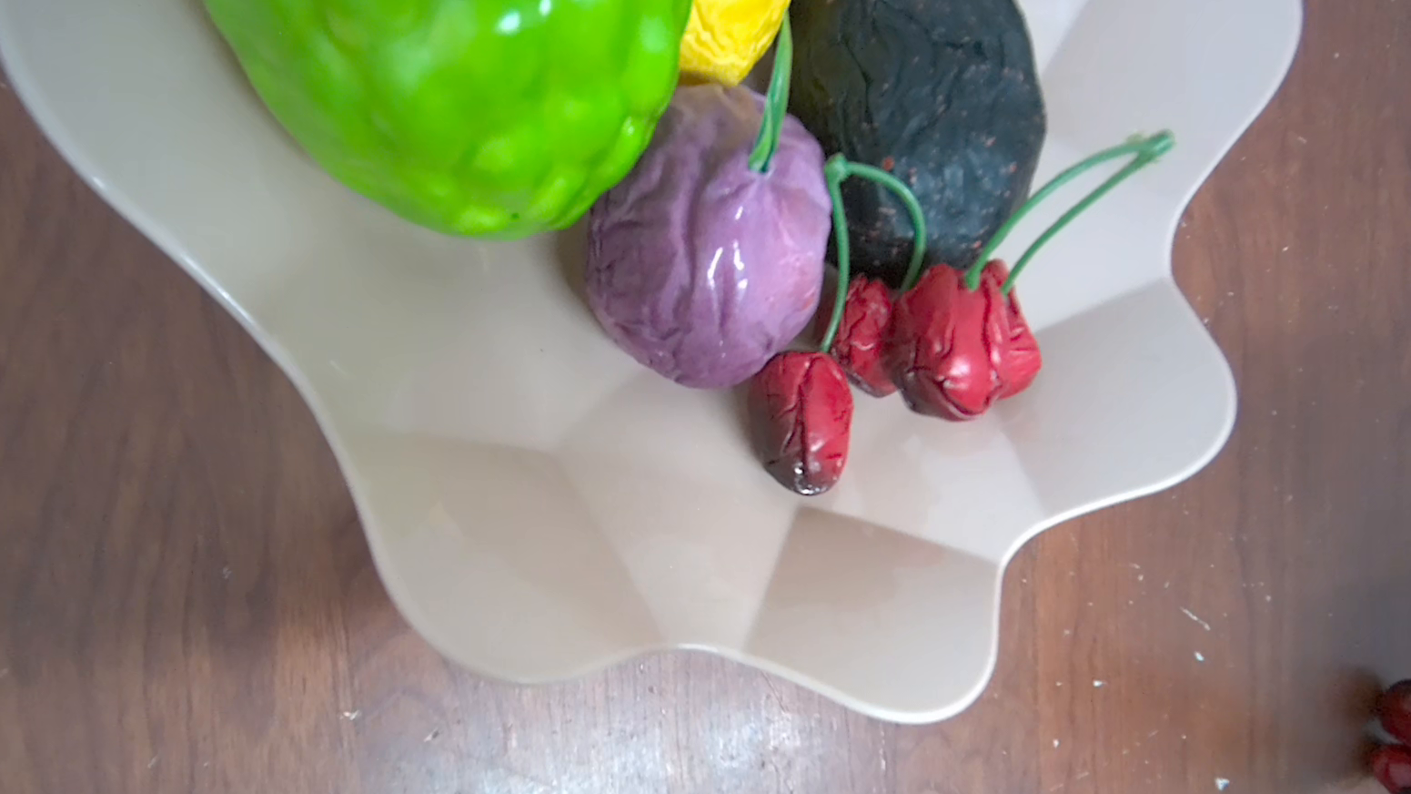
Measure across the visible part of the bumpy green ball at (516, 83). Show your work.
Physical span ≈ 6.5 cm
Endpoints: (251, 83), (674, 83)
Apparent span = 674 - 251 = 423 px
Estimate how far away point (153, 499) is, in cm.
13.9
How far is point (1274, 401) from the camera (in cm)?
25.6
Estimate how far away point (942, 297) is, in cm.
13.4
